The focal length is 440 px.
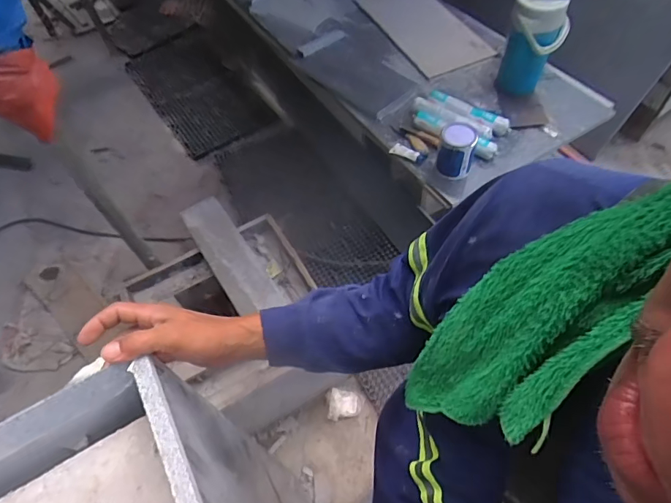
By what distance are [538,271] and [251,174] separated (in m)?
2.00

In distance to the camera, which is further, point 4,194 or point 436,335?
point 4,194

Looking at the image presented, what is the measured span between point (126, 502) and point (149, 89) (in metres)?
2.53

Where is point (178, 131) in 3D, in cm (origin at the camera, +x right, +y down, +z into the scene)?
(-80.6, -61.8, 227.8)

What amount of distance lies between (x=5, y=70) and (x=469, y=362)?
36.46 inches

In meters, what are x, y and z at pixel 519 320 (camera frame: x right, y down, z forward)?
(0.101, 0.038, 0.243)

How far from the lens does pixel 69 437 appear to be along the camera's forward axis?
1.550 ft

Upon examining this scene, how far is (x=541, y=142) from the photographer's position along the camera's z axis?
1337 mm

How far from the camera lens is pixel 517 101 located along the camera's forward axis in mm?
1486

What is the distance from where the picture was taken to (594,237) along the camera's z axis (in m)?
0.22

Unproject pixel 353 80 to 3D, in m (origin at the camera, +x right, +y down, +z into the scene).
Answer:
(0.062, -0.593, 1.540)

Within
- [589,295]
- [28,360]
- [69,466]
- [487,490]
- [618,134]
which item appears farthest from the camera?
[618,134]

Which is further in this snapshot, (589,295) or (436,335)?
(436,335)

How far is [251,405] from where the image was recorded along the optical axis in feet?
4.85

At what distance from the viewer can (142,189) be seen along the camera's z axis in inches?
83.10

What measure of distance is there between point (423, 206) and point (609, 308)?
1441mm

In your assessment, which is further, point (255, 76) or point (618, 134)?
point (255, 76)

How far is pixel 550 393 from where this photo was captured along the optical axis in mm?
217

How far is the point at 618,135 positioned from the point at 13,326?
8.833 feet

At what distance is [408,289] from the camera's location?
1.639 ft

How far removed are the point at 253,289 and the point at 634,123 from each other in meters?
1.87

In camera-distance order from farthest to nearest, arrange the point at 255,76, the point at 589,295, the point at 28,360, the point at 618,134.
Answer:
the point at 255,76 → the point at 618,134 → the point at 28,360 → the point at 589,295

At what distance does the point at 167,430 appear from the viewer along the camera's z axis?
0.41 m
